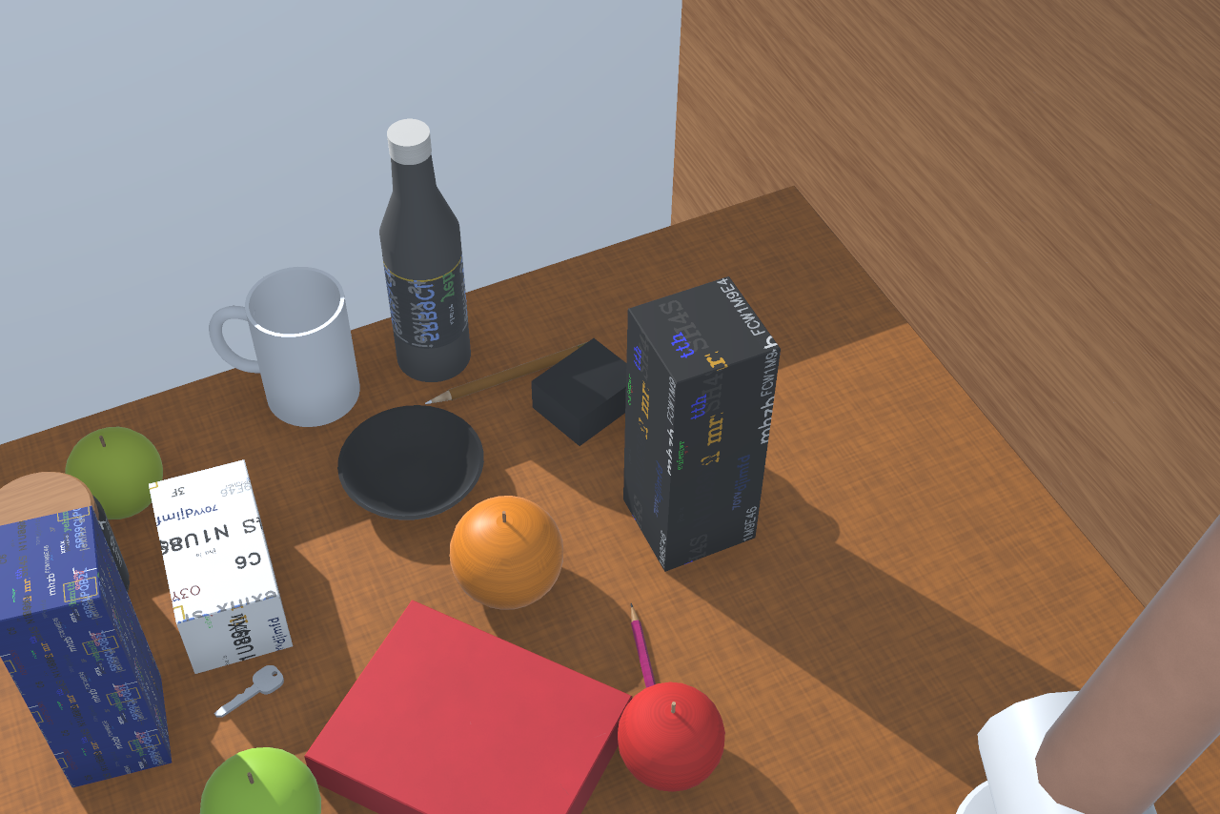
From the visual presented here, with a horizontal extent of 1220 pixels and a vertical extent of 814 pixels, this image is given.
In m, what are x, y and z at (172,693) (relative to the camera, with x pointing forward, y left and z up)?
(1.064, 0.298, -0.195)

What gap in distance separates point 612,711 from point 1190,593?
406mm

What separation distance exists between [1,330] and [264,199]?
0.269m

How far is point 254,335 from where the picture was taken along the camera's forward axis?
3.810 feet

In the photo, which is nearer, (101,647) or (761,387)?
(101,647)

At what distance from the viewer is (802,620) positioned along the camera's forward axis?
1.106 m

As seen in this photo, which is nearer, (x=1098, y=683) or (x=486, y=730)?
(x=1098, y=683)

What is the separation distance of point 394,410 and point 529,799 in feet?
1.143

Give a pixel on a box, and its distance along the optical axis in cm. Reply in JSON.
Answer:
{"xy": [697, 420], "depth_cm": 101.3}

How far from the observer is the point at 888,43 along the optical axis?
3.025 m

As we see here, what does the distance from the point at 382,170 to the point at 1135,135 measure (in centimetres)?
180.7

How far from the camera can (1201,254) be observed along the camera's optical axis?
2646 mm

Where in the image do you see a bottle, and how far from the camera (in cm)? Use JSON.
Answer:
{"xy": [423, 262], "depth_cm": 114.9}

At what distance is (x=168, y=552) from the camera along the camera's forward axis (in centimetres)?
106.1

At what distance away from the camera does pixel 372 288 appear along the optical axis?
1613 mm

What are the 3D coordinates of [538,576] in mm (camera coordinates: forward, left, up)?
(1068, 49, -116)

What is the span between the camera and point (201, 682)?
1.069 meters

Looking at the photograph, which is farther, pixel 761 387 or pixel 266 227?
pixel 266 227

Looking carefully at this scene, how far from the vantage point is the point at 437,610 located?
1.109 meters
